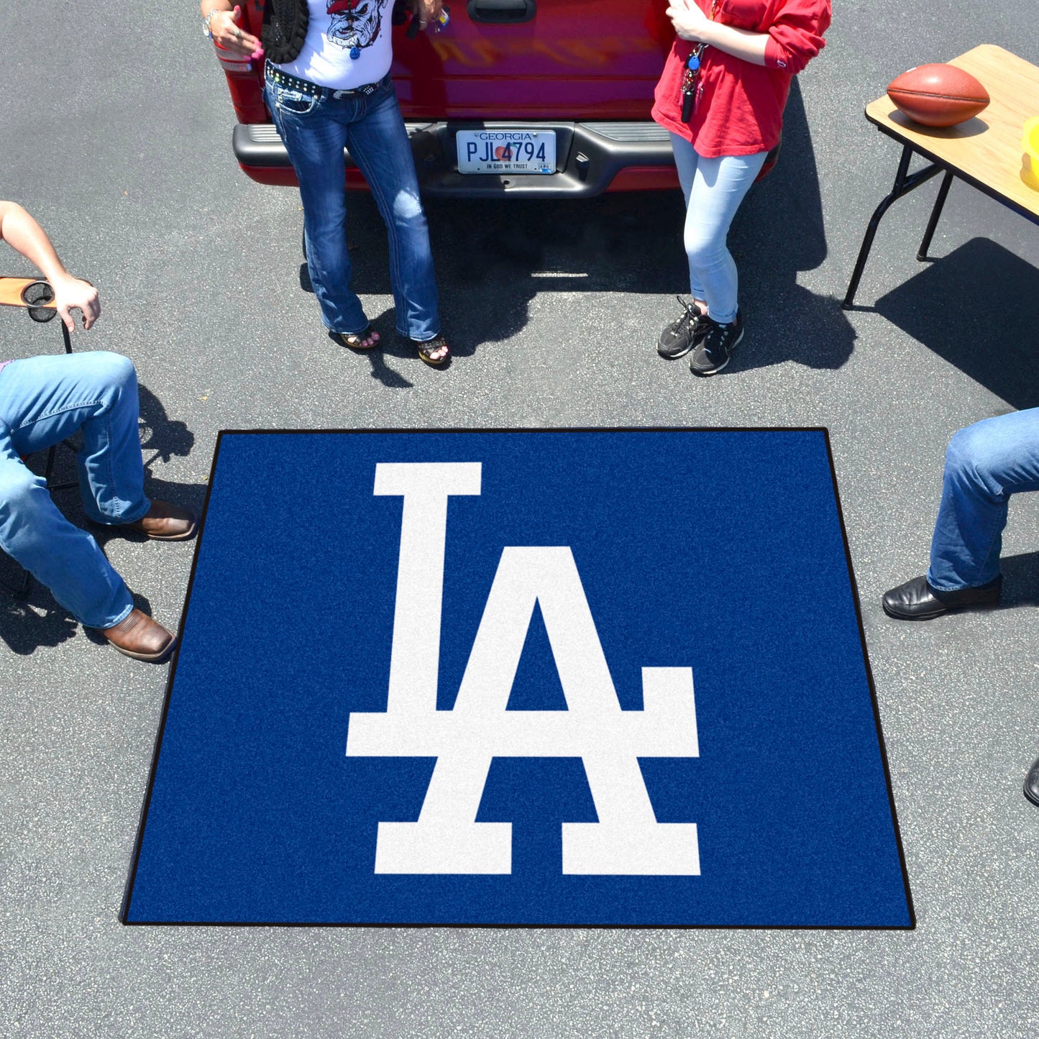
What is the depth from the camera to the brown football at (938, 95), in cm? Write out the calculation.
Opposite edges: (887, 94), (989, 95)
True size parallel to the image plane ~ 32.3 cm
Size in pixels = sqrt((989 - 887)**2 + (95 - 94)**2) = 102 px
Focal length ~ 1050 px
Distance from the camera = focal length * true size / size in pixels = 1050 * 32.3 / 102 = 332.5 cm
